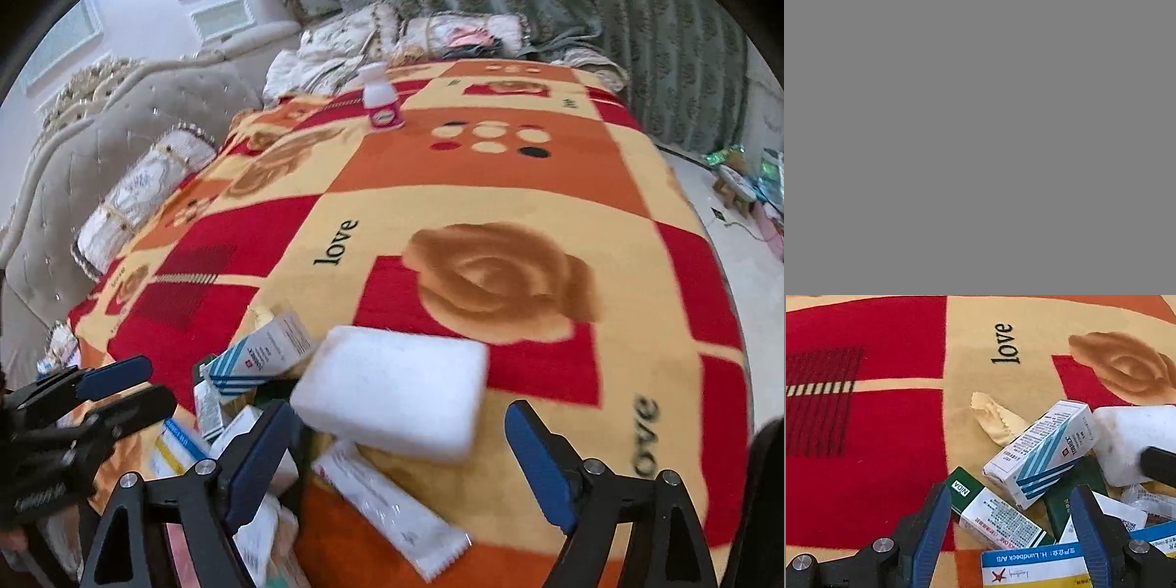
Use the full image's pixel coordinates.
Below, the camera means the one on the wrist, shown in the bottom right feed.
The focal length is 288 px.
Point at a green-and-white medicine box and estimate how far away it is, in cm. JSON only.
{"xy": [1000, 515], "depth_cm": 15.9}
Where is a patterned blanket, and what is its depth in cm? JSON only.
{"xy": [828, 420], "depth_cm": 19.0}
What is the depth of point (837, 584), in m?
0.063
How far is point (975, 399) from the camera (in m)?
0.210
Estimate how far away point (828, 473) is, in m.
0.169
